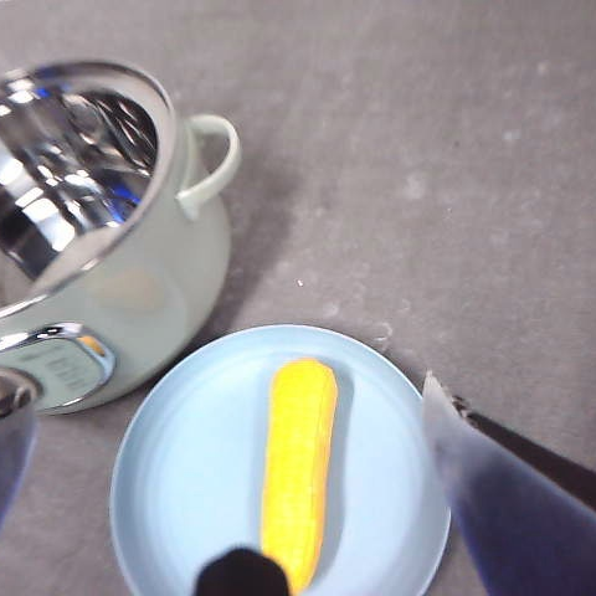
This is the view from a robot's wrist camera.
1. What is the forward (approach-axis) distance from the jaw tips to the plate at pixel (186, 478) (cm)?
17.6 centimetres
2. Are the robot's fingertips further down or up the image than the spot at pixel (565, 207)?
down
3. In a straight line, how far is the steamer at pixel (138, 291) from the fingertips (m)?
0.210 metres
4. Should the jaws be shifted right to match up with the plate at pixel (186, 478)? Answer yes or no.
no
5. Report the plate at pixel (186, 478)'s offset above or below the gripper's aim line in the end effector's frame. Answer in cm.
down: 16.6 centimetres
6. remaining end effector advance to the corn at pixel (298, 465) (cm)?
14.4 centimetres
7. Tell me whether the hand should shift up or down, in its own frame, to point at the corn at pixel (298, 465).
down
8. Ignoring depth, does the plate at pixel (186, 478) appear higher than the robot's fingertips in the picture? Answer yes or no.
no
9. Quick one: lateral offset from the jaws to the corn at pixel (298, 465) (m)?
right: 0.037 metres
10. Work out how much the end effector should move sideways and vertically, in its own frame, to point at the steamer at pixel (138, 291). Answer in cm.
left: 5.6 centimetres, then down: 4.5 centimetres
